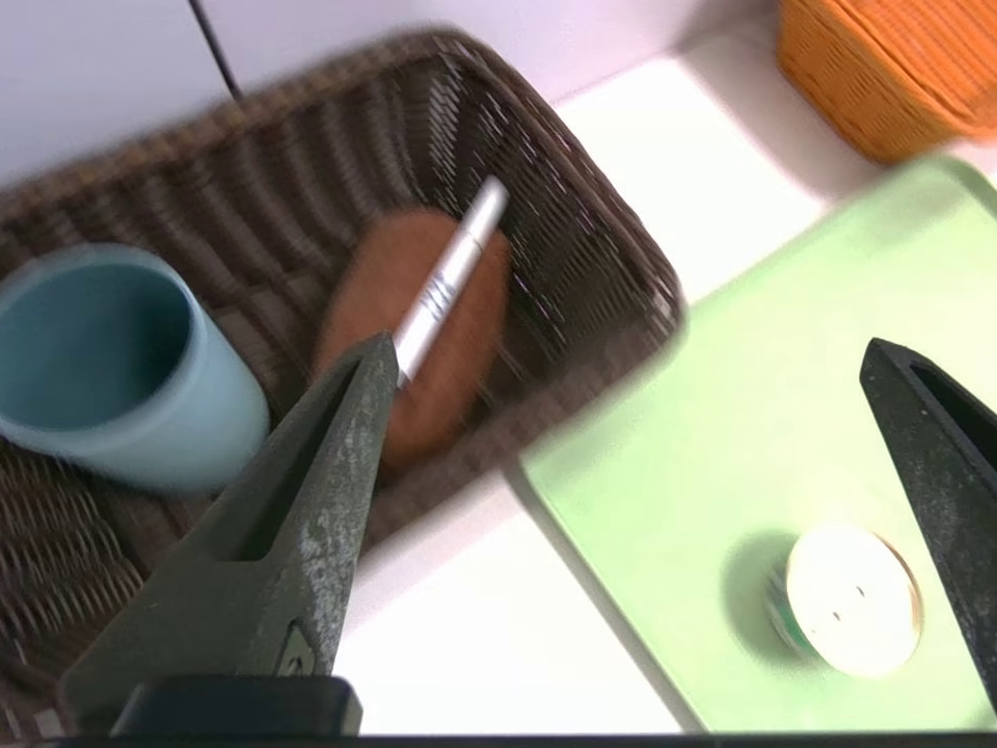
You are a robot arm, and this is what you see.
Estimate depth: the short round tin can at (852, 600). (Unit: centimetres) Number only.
31.8
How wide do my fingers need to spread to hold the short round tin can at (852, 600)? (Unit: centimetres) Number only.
7.1
